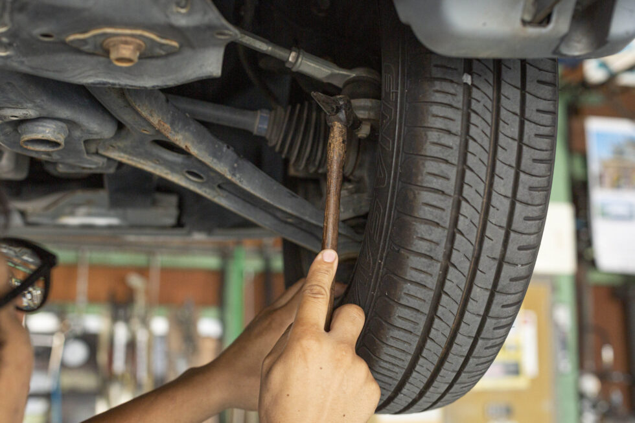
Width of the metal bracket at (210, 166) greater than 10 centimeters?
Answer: No.
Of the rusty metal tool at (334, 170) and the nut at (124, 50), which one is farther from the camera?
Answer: The rusty metal tool, it's more distant.
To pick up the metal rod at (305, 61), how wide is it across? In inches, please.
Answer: I'd put it at 0.9 inches.
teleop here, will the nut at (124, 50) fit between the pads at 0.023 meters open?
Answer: No.
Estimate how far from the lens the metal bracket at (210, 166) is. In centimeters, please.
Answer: 103.8 centimeters or so.
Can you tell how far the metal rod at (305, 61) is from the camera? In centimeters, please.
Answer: About 94.6 centimeters from the camera.
